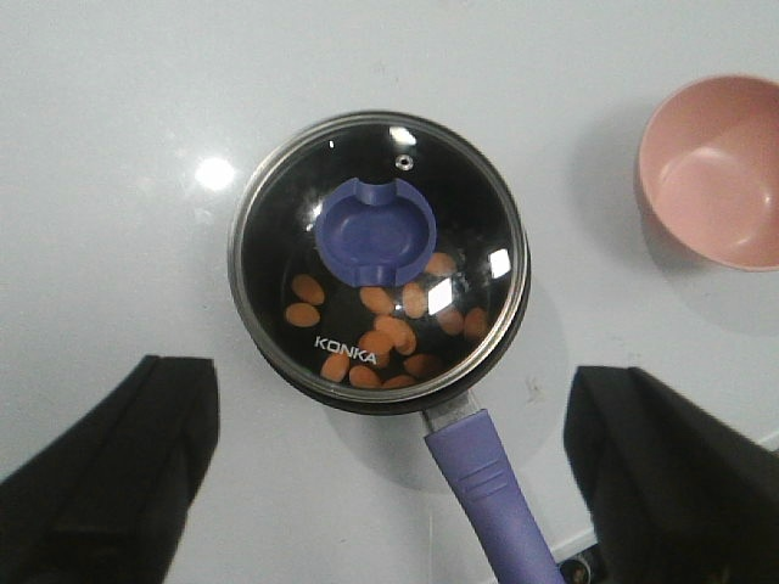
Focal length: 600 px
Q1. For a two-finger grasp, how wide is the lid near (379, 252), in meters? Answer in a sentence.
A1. Measured across, the lid near (379, 252) comes to 0.172 meters.

